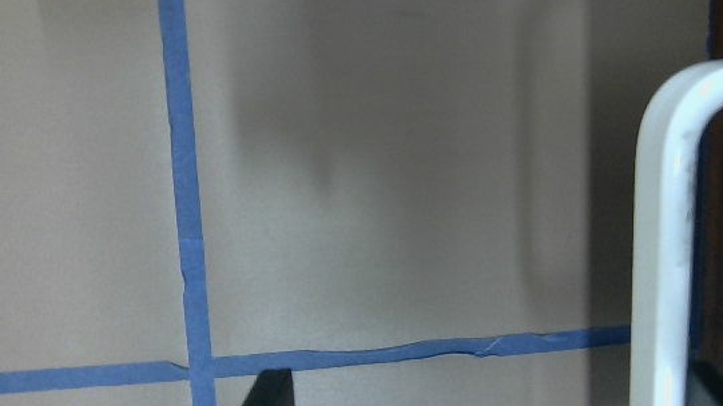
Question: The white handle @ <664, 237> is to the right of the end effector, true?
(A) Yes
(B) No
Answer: (A)

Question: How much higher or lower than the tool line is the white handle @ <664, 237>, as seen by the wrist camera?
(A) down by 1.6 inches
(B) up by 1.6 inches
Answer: (B)

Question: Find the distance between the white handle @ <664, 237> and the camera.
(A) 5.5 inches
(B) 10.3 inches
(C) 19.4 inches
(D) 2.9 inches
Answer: (A)

